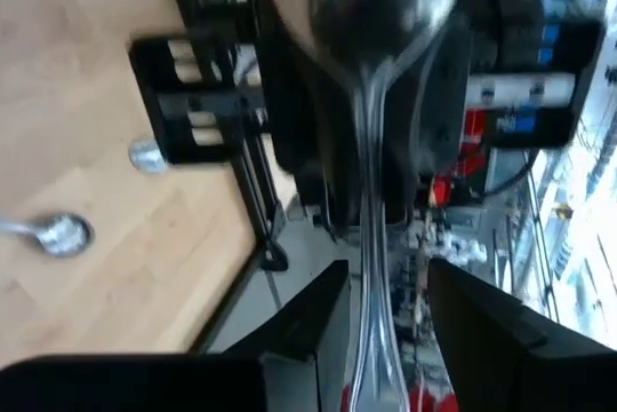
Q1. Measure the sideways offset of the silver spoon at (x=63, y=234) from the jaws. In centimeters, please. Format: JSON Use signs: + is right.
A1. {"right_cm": -26.8}

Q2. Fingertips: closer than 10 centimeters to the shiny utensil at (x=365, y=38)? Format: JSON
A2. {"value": true}

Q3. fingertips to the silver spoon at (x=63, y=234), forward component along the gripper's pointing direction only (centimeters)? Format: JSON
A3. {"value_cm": 20.1}

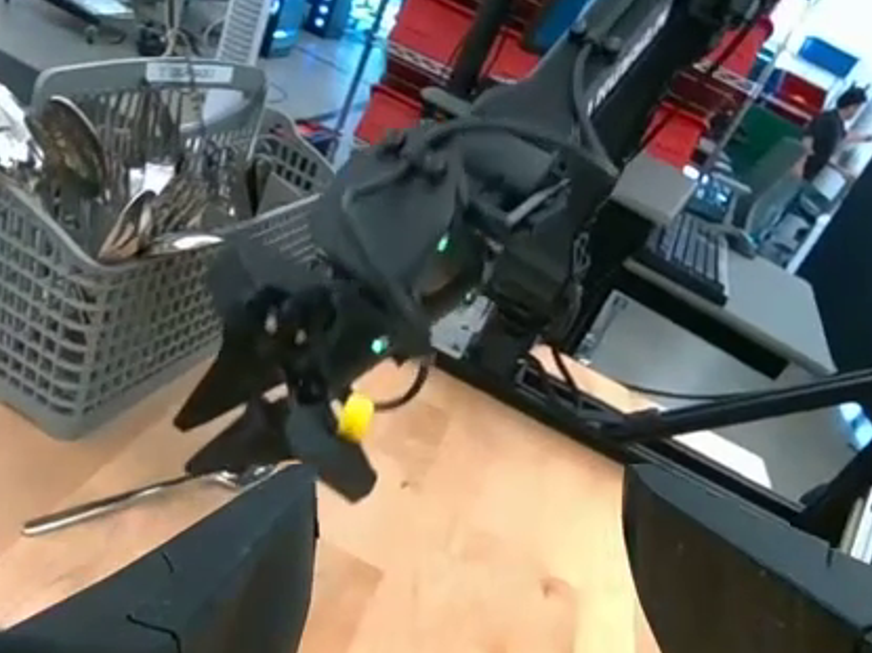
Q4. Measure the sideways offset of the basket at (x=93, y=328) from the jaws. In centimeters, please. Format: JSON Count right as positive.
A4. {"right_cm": -19.4}

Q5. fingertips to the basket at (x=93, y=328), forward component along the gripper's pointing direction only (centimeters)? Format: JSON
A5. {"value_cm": 28.1}

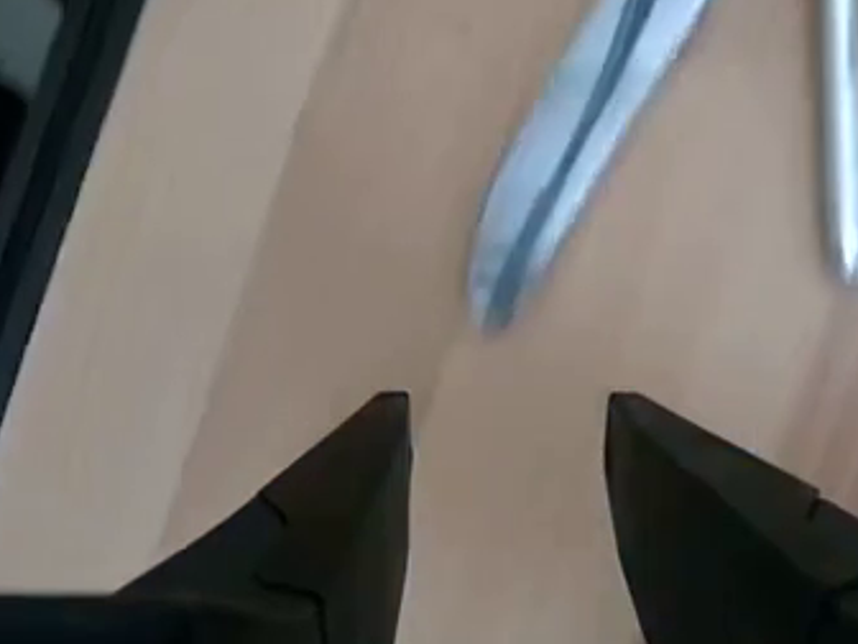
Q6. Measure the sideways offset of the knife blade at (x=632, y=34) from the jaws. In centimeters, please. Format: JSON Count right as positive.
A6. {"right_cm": 2.9}

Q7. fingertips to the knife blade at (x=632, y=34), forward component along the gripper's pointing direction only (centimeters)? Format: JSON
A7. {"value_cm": 7.6}

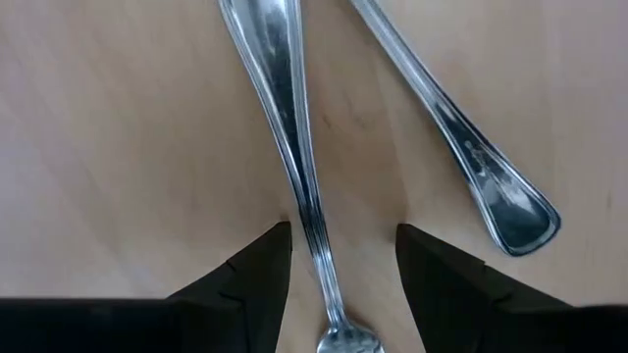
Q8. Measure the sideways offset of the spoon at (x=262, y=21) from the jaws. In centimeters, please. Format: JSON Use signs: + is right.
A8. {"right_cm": -2.4}

